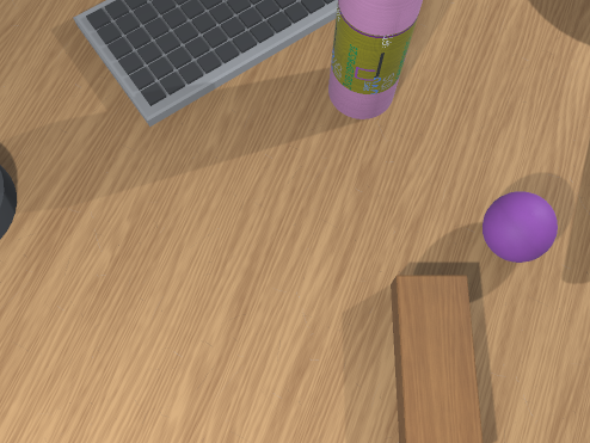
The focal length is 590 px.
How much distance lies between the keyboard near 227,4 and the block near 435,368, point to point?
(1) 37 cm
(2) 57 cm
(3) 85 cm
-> 1
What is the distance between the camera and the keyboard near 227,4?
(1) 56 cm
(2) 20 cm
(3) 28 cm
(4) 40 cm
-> 1
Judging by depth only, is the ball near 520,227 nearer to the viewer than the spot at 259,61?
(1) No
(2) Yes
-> 2
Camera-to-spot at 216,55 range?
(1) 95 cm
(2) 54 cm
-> 2
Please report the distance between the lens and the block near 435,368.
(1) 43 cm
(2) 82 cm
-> 1
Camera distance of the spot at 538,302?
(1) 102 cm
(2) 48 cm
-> 2
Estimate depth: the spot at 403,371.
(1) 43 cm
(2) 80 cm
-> 1
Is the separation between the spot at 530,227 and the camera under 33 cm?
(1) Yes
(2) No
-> 2
